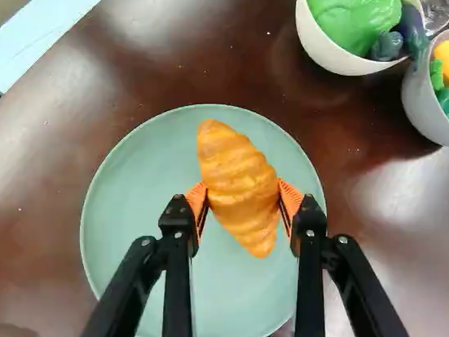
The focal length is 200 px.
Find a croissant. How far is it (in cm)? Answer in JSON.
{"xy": [239, 185], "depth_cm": 15.7}
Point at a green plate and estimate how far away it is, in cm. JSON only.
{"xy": [129, 197], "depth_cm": 20.7}
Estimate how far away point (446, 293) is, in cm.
25.3
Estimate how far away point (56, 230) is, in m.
0.198
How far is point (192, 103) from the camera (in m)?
0.246
